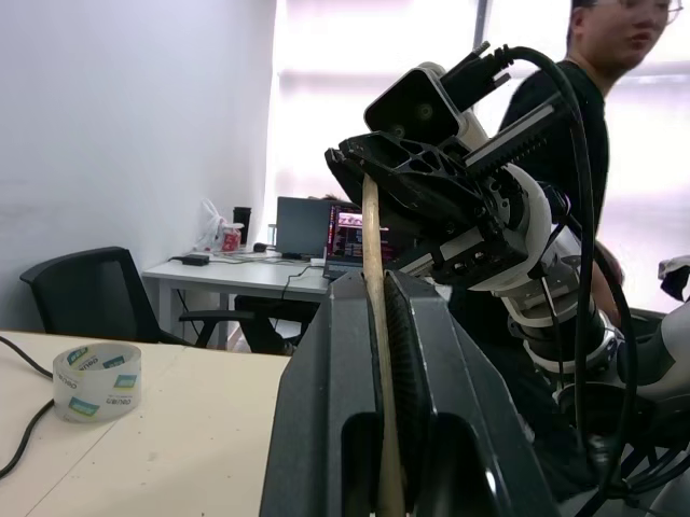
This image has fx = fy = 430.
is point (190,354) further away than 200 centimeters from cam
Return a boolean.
False
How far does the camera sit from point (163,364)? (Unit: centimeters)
66.1 centimeters.
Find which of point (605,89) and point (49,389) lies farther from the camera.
Point (605,89).
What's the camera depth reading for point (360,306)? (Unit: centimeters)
7.6 centimeters.
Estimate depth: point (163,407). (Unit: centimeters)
54.2 centimeters.
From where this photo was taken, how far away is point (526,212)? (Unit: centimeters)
21.1 centimeters.
